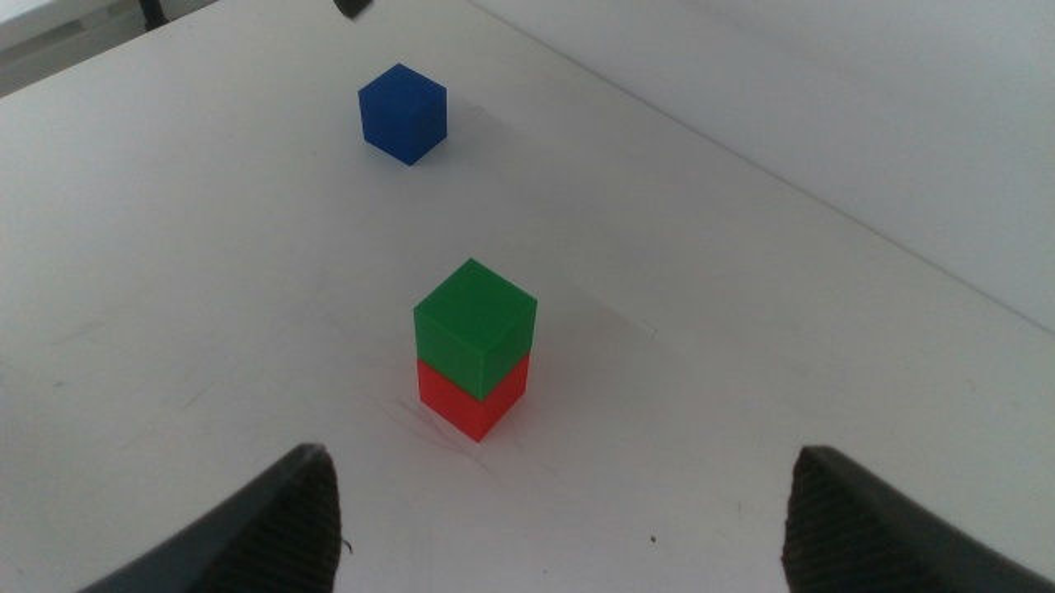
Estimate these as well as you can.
In a depth visualization where nearer surfaces are drawn brighter, which would appear brighter, the green cube at (x=473, y=318) or the blue cube at (x=401, y=99)?
Answer:
the green cube
Dragging both straight at the camera, does the blue cube at (x=401, y=99) reach it after the green cube at (x=473, y=318)?
Answer:
yes
